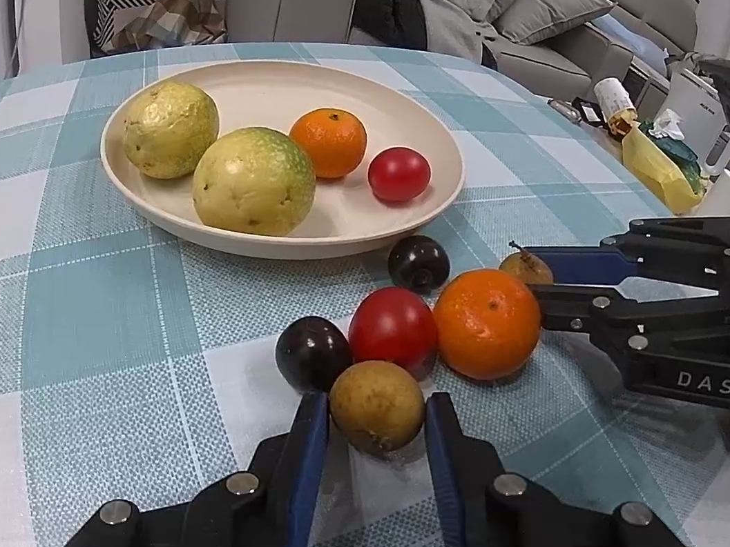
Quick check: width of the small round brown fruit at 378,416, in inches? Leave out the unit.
1.0

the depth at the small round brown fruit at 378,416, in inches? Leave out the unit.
4.5

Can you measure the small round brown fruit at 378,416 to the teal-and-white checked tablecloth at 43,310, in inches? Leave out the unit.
5.4

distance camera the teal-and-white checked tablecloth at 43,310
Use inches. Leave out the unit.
5.2

